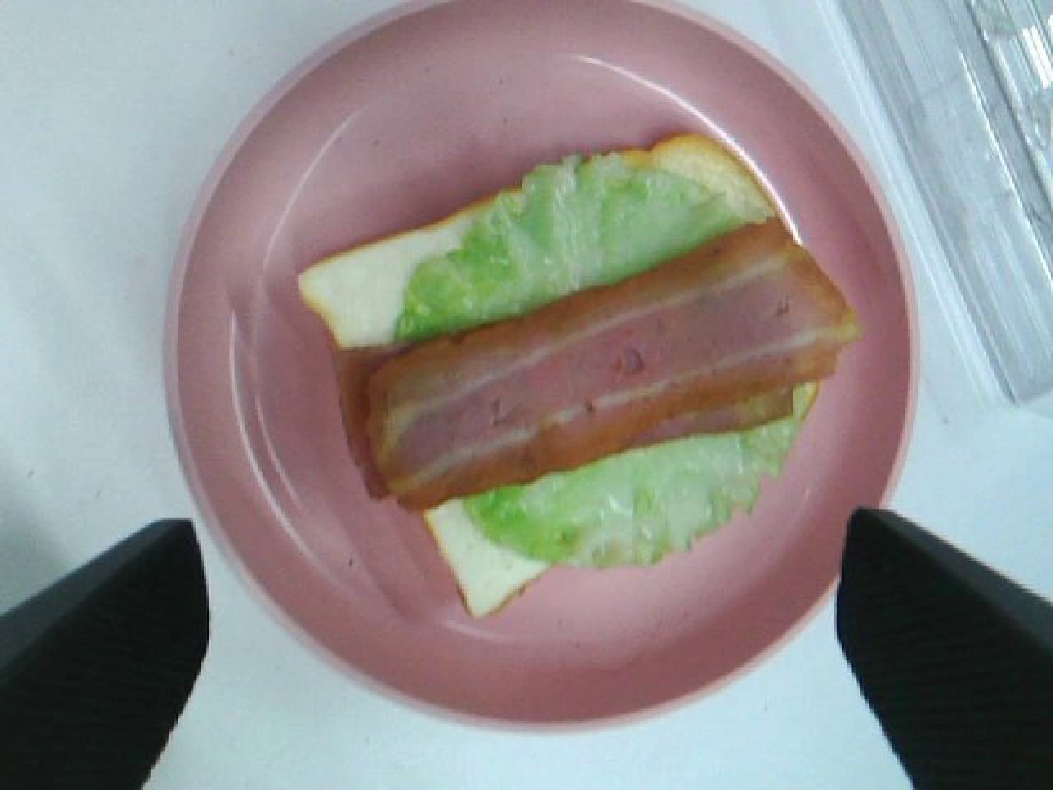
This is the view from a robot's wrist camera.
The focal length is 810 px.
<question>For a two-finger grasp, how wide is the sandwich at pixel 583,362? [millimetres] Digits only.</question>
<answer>139</answer>
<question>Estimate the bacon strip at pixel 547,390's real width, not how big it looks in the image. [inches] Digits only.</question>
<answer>1.7</answer>
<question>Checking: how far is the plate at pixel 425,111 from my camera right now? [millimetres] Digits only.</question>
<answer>234</answer>
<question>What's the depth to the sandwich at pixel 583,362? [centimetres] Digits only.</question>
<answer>22.0</answer>
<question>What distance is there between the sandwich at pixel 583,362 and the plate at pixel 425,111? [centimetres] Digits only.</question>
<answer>8.6</answer>
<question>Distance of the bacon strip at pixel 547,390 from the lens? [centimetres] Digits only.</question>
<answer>21.8</answer>
